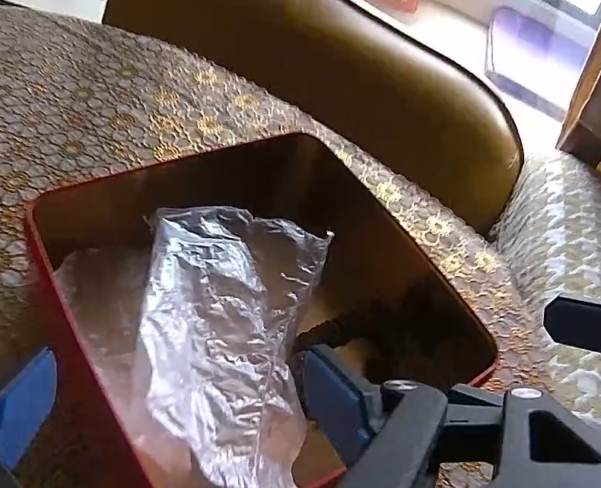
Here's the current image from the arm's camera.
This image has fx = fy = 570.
[request] distance the spot at pixel <357, 121> and the spot at pixel <295, 287>
Use inches.
[reply] 17.2 inches.
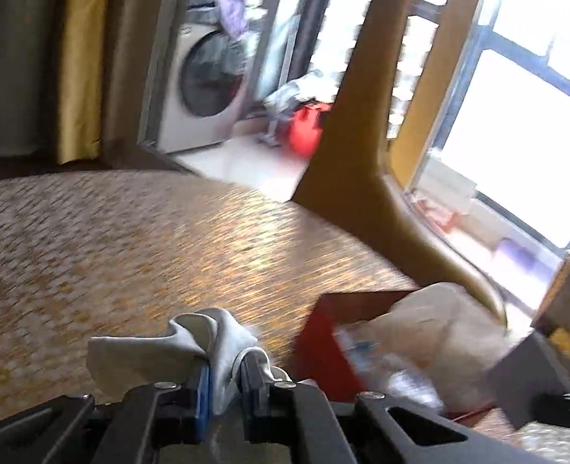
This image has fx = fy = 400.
[request] distance the spot at pixel <202, 284> and the spot at pixel <335, 70>
Use inches.
[reply] 96.4 inches.
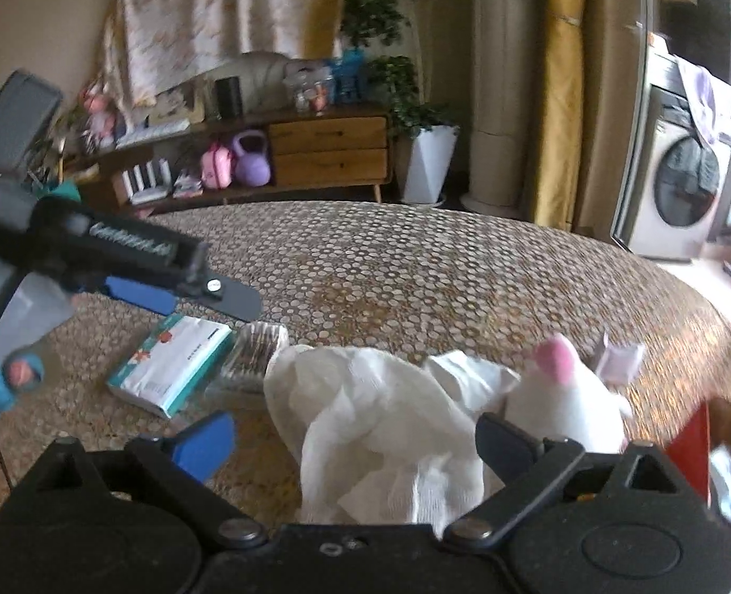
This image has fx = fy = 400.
[request] distance the spot at pixel <284, 17> and the spot at pixel <99, 39>
Use inches.
[reply] 40.2 inches.
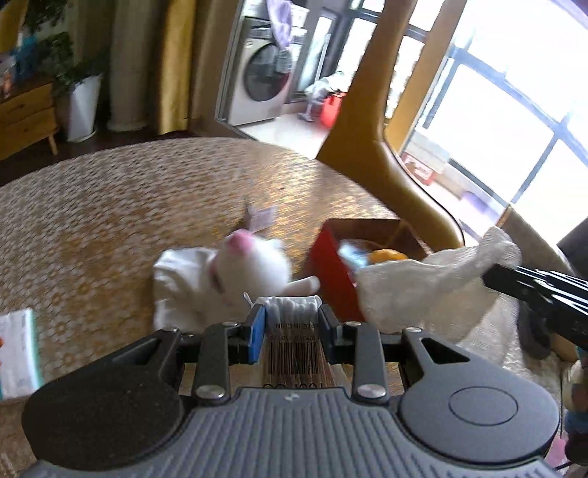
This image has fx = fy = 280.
[request] distance the spot at pixel <82, 129> and the spot at pixel <193, 253>
Use inches.
[reply] 58.9 inches.
